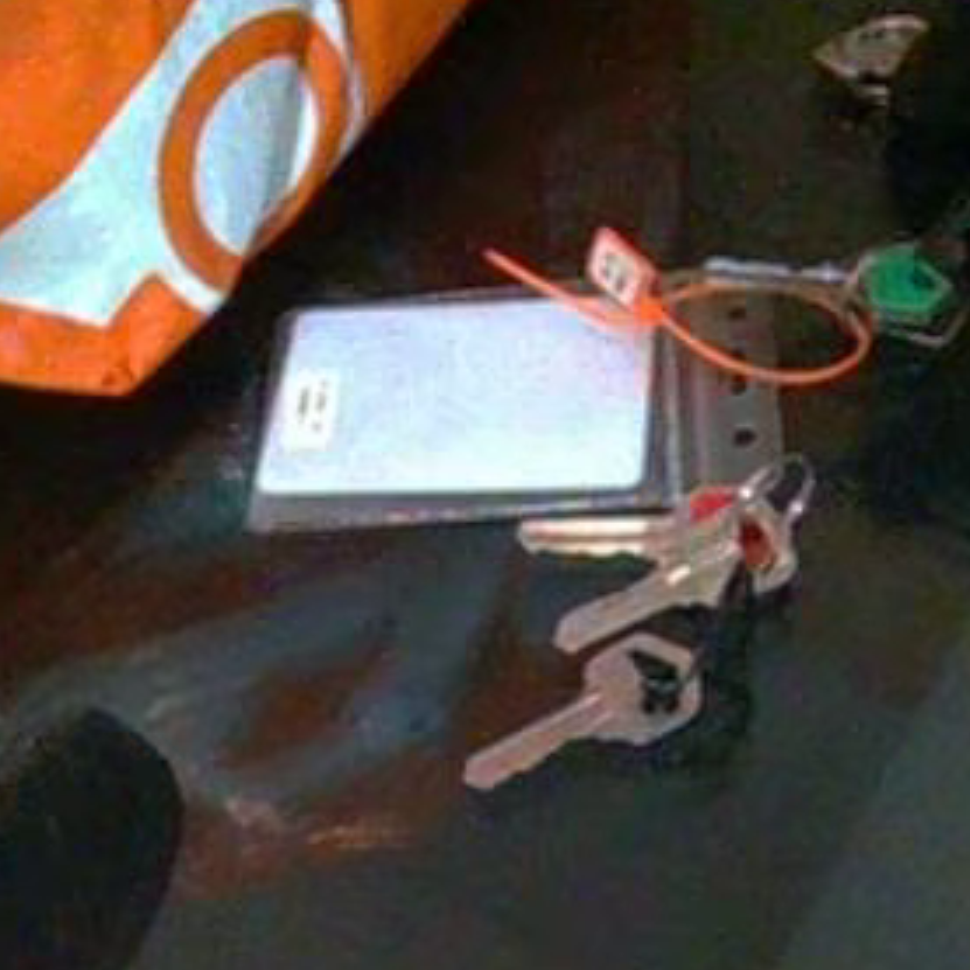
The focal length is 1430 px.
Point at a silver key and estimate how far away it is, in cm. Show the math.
Position in the image: (642, 684)
Opposite edges: (466, 768), (693, 667)
Size in pixels = sqrt((693 - 466)**2 + (768 - 667)**2) = 248 px
Actual size ~ 4.5 cm
Depth = focal length * actual size / size in pixels = 1430 * 4.5 / 248 = 25.9 cm
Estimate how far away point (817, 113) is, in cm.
32.5
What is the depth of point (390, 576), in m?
0.282
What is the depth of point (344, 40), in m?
0.306
